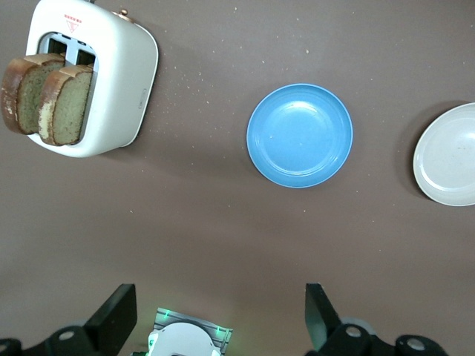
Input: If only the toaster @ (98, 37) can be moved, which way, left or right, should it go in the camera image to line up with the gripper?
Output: right
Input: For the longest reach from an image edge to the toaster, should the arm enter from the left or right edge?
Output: right
